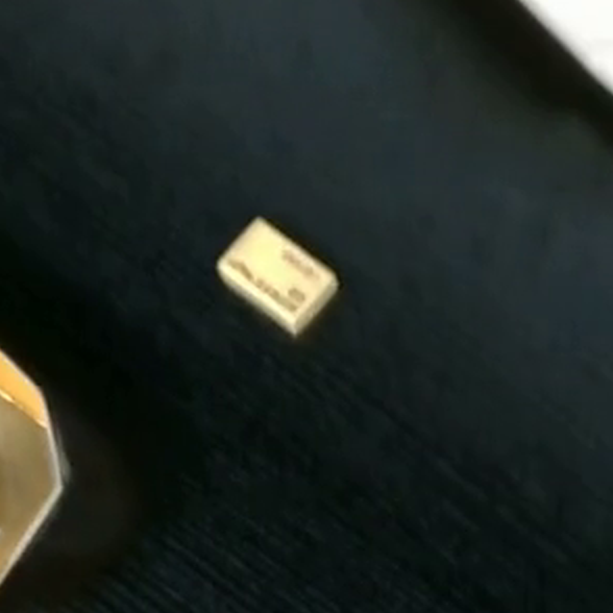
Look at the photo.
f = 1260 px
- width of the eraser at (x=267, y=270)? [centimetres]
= 2.5
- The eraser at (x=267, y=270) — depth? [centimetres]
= 42.7
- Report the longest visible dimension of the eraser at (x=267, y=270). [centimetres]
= 3.8
